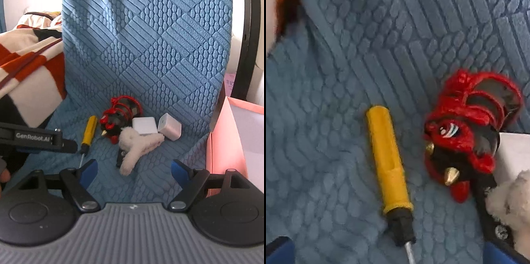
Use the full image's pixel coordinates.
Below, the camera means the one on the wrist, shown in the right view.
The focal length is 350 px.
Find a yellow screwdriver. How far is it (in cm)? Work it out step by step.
Pixel: (390, 168)
Opposite edges: (382, 213), (413, 207)
Apparent size = √((413 − 382)² + (213 − 207)²) = 32 px
Real size ≈ 2.1 cm
Distance from the camera = focal length × real size / apparent size = 350 × 2.1 / 32 = 23.0 cm
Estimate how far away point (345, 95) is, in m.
0.274
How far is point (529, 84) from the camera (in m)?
0.281
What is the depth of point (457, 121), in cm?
25.6
